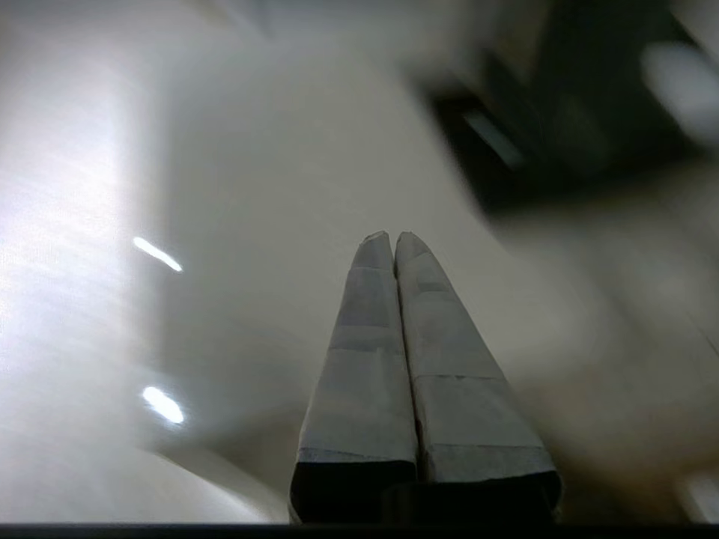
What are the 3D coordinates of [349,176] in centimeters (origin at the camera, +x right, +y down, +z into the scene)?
(-1.2, -10.7, 56.4)

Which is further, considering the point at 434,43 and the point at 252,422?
the point at 434,43

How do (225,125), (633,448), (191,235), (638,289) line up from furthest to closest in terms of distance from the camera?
(225,125)
(191,235)
(638,289)
(633,448)

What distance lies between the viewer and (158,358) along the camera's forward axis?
44.3 centimetres

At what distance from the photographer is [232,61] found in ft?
2.350

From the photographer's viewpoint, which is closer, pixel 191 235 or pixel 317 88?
pixel 191 235

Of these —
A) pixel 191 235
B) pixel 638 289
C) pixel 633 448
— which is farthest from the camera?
pixel 191 235

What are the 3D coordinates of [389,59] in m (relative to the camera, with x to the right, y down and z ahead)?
(0.043, -0.296, 0.691)

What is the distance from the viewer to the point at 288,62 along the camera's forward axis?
70.3cm

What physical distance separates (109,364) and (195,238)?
20.68 inches

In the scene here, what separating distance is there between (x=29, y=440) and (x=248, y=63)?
752mm

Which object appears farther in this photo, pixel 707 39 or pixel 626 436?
pixel 707 39

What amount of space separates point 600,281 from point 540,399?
5.47 inches

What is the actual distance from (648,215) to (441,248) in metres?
0.217

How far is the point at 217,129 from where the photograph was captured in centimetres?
62.7

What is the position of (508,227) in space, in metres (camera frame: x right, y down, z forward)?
(0.154, -0.044, 0.509)

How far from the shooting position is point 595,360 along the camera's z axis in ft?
1.389

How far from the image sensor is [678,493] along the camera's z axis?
369 mm

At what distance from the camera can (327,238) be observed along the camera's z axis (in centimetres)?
51.3

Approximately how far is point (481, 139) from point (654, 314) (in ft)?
0.881

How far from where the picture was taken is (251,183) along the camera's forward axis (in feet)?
1.859

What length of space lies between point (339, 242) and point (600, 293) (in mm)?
256

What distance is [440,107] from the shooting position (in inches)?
24.41
